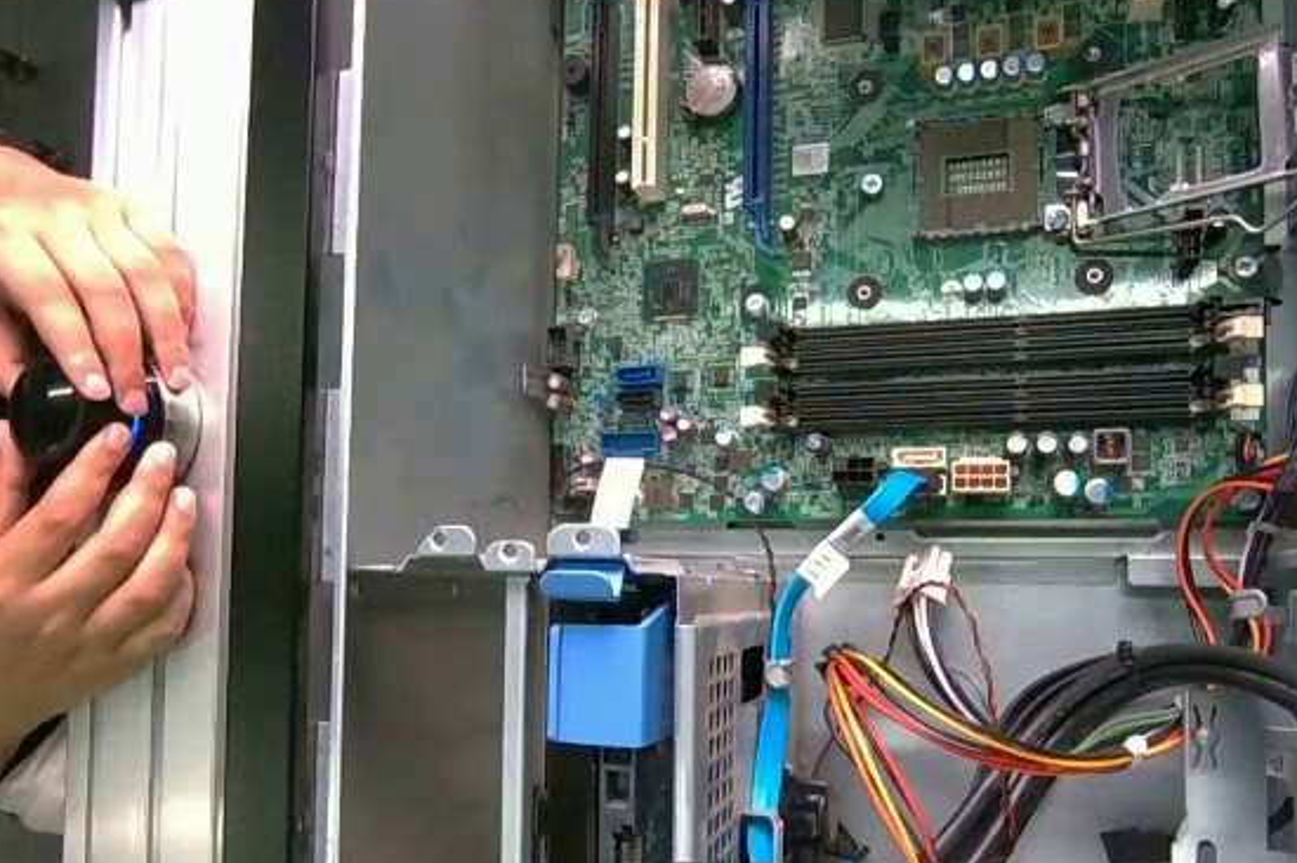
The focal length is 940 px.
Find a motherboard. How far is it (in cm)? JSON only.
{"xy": [880, 232], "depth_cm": 32.8}
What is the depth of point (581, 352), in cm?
36.1
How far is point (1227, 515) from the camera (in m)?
0.291
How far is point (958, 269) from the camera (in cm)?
31.9
